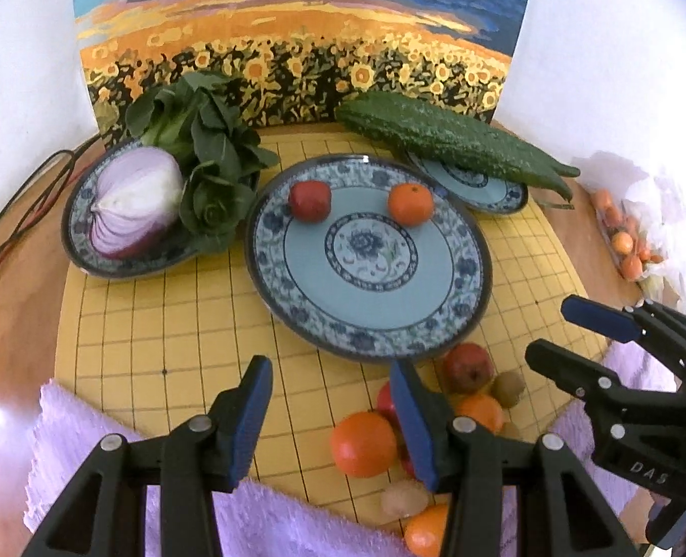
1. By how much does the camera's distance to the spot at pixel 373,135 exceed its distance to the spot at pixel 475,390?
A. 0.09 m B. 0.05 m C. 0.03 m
A
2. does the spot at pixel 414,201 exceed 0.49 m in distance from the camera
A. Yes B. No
B
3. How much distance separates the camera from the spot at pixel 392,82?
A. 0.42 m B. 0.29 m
B
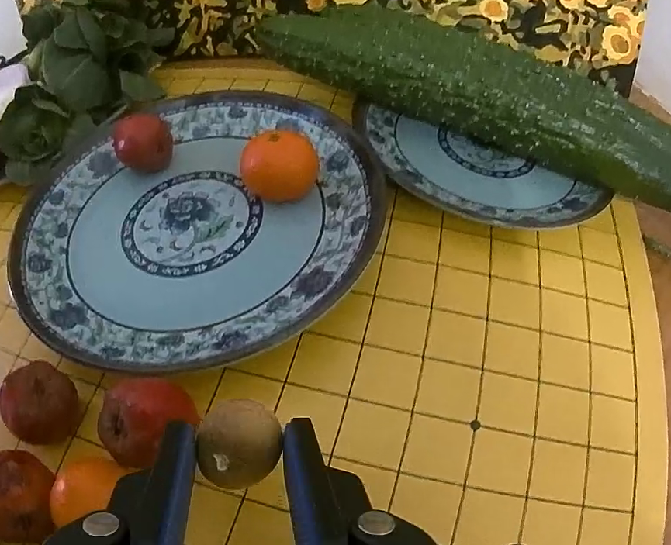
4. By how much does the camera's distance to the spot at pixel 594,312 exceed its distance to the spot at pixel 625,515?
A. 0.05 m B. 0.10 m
A
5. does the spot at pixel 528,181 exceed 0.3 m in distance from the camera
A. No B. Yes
A
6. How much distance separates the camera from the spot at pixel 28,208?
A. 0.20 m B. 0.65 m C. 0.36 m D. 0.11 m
A
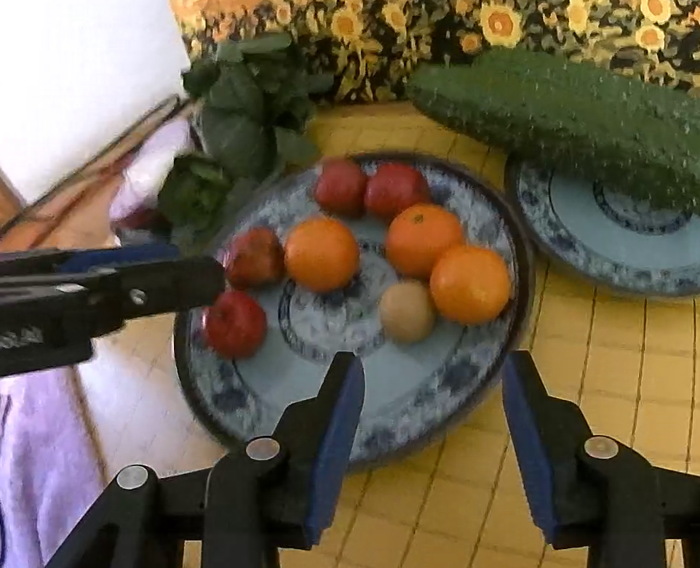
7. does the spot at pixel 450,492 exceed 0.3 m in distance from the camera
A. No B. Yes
A
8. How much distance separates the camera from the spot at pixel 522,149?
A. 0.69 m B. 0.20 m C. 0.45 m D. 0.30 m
B
